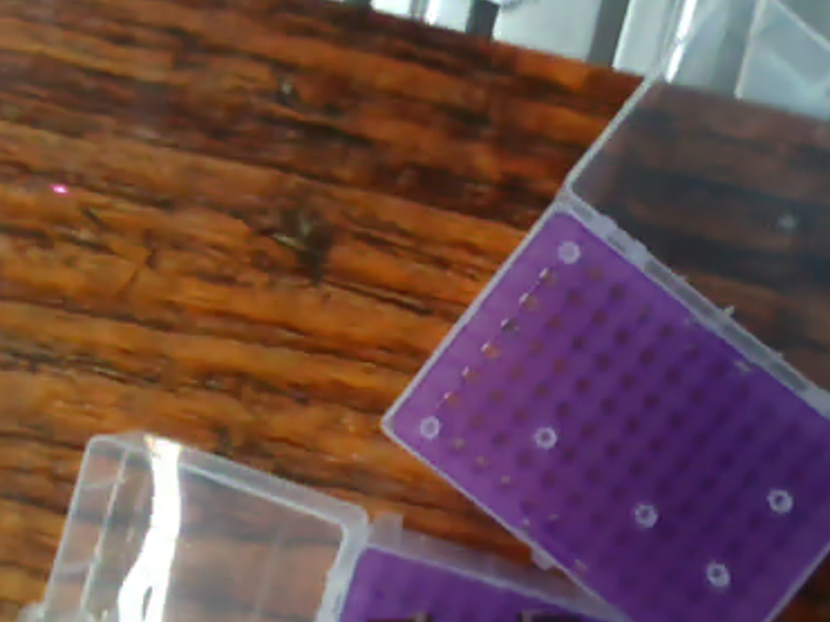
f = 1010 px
how wide the lighter purple holder at pixel (674, 482) is in m? Format: JSON

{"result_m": 0.079}

What's the real length of the lighter purple holder at pixel (674, 482), longest dimension in m? Format: JSON

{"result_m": 0.120}

